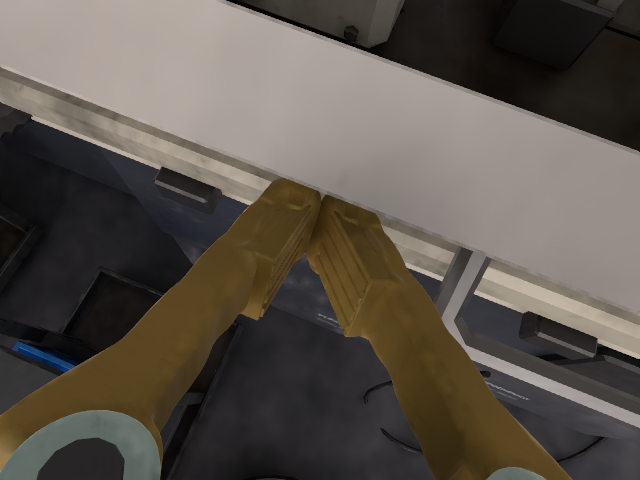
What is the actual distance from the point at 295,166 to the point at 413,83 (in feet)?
0.110

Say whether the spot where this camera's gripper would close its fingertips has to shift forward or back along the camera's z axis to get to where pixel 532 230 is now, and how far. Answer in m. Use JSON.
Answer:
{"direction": "back", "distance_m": 0.039}

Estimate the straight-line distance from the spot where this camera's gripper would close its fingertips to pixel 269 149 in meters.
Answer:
0.038

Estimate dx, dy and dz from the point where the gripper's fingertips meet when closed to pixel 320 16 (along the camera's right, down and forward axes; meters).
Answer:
(0.003, -0.186, 0.221)

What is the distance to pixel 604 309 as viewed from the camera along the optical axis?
345 mm

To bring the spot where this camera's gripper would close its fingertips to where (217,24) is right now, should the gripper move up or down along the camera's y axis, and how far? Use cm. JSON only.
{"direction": "up", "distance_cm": 4.3}

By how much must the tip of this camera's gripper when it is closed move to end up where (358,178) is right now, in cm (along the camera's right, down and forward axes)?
(1.2, -0.7, -3.6)

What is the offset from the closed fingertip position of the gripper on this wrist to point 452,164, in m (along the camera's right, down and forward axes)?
(0.033, -0.010, -0.040)

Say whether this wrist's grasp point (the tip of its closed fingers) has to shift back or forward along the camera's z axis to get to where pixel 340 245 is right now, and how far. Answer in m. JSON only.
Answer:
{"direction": "back", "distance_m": 0.022}

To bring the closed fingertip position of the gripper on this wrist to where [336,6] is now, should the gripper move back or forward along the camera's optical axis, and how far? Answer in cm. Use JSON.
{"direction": "forward", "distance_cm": 20.6}

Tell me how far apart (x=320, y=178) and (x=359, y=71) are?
26 mm

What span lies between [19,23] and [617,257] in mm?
157

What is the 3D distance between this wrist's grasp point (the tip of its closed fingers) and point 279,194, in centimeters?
2.2

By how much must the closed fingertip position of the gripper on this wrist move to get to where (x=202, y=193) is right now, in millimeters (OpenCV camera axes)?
(-115, -38, 272)

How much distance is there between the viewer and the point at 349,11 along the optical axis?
341 millimetres

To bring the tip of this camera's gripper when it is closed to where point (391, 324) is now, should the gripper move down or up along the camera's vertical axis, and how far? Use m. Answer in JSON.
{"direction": "down", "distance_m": 0.028}

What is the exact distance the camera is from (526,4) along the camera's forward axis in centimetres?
35.2

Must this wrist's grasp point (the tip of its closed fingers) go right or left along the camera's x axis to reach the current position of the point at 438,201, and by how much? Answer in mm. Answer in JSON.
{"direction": "right", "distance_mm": 31}

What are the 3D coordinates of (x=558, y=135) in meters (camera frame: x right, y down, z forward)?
(0.053, -0.023, 0.091)

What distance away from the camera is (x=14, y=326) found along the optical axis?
850mm
